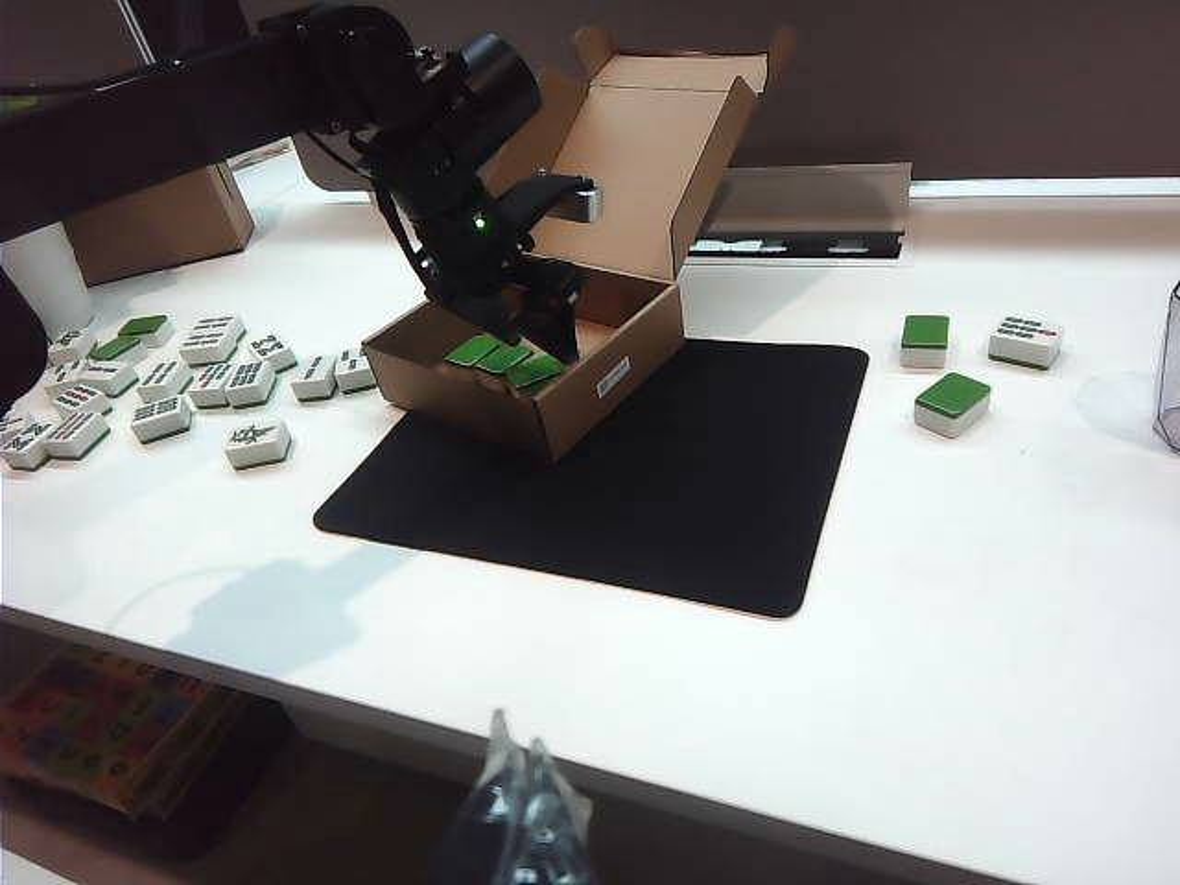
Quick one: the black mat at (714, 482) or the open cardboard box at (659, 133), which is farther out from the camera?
the open cardboard box

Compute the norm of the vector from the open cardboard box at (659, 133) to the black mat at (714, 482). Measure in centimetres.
36.4 centimetres

